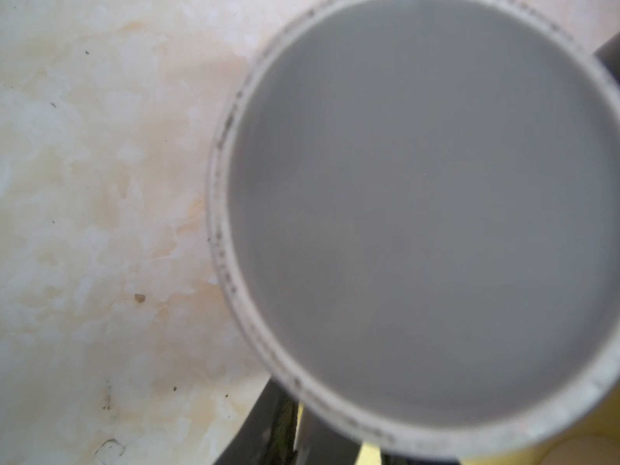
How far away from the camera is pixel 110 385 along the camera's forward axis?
15.6 centimetres

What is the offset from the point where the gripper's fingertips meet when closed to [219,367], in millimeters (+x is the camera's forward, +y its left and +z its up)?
(57, 58, -23)

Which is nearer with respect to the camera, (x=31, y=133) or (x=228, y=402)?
(x=228, y=402)

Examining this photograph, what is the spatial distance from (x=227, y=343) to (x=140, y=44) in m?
0.190

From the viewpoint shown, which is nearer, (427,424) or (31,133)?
(427,424)

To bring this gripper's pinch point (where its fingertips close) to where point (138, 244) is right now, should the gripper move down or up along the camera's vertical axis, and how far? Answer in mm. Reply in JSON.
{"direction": "up", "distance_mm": 41}

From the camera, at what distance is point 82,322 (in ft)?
0.530

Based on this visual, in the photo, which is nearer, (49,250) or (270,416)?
(270,416)

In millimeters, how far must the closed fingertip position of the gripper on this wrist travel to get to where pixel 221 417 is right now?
90

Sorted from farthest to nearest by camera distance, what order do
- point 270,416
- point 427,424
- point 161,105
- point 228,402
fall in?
1. point 161,105
2. point 228,402
3. point 270,416
4. point 427,424

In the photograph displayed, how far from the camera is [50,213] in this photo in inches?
6.72

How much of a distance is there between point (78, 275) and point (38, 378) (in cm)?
5.3

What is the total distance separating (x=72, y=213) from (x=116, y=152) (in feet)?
0.137

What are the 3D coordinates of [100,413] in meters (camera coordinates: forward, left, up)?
(0.155, 0.111, -0.090)

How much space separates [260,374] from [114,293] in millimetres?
94

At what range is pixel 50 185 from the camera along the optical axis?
0.567 feet

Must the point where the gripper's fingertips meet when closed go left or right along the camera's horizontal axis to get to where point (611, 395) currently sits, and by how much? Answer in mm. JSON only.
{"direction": "right", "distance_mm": 161}

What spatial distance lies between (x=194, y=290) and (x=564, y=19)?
0.305 m

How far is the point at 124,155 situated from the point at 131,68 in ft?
0.187

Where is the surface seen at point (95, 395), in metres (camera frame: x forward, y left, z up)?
(0.156, 0.115, -0.082)

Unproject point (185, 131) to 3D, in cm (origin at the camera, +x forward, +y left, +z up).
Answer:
(17.2, 7.8, 6.1)

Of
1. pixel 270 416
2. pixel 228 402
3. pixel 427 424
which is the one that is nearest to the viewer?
pixel 427 424

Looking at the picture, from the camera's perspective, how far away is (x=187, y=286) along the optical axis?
0.524 ft

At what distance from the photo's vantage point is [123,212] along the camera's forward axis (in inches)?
6.60

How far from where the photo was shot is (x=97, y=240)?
0.547 ft

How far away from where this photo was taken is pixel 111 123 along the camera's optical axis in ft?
0.575

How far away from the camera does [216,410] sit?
0.151 meters
